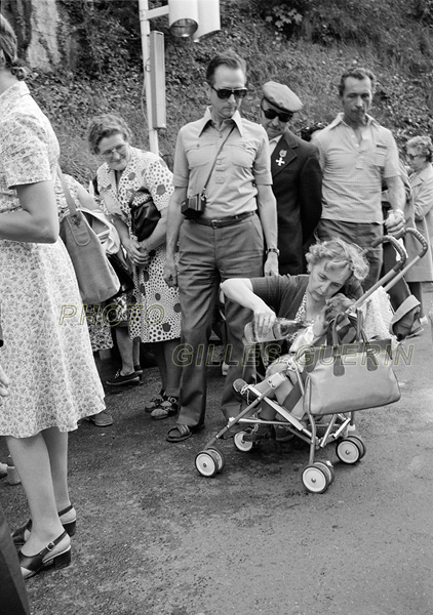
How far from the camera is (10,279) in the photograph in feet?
9.25

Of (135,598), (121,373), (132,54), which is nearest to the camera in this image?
(135,598)

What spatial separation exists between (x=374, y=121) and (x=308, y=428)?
2.46 metres

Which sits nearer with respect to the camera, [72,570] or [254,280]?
[72,570]

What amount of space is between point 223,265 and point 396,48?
51.2ft

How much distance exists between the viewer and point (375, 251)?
16.7 ft

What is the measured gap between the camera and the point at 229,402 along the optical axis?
4.60 m

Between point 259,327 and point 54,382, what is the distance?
3.68 feet

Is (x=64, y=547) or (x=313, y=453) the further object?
(x=313, y=453)

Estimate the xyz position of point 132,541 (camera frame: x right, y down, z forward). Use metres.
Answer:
(-0.38, 1.05, 3.26)

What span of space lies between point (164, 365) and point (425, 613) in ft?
9.09

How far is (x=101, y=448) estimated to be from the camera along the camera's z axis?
444 centimetres

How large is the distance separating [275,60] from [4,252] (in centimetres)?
1406

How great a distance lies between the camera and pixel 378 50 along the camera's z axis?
17.9 meters

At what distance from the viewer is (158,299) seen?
495cm

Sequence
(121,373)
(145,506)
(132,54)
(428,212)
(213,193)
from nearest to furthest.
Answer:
(145,506), (213,193), (121,373), (428,212), (132,54)

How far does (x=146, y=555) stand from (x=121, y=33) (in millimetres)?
12668

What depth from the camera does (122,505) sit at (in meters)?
3.63

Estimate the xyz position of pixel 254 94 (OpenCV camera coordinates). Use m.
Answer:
(0.78, -4.33, 14.77)

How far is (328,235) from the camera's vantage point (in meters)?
5.18

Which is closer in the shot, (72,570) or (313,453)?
(72,570)

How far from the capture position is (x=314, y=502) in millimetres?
3580

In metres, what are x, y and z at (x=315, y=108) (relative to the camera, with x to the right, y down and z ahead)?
(2.04, -4.12, 14.98)
